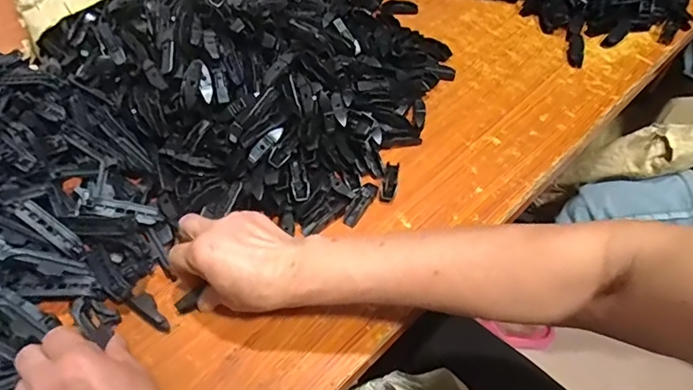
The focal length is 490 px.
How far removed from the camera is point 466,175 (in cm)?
53.4

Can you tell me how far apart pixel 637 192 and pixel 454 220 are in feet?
1.14

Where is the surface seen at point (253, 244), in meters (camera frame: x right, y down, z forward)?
(-0.074, 0.039, 0.387)

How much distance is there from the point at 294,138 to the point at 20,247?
0.27m

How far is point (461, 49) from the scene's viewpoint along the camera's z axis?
2.190 feet

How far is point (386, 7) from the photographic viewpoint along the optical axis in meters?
0.71

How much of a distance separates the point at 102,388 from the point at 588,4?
71.6cm

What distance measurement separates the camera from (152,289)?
46.2 cm

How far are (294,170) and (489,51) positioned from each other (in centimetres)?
33.8

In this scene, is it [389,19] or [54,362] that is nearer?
[54,362]

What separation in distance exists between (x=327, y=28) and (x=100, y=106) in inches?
10.82

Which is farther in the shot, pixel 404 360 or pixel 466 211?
pixel 404 360

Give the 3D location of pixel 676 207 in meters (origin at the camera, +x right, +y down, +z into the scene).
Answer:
(0.449, 0.017, 0.666)

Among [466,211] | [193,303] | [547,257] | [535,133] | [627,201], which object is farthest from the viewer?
[627,201]

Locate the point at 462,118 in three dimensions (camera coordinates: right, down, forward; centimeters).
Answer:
(14.0, -9.2, 58.9)

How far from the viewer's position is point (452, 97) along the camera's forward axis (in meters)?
0.61

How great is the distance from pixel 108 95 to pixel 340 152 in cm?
26.0

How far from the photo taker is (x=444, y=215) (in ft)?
1.66

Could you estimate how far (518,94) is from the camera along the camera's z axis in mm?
612

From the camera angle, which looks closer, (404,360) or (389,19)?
(404,360)

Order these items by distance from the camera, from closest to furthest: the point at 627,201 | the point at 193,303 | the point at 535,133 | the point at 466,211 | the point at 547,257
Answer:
the point at 547,257 < the point at 193,303 < the point at 466,211 < the point at 535,133 < the point at 627,201

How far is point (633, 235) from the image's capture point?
30.8 cm

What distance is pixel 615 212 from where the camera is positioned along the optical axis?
68.4 centimetres
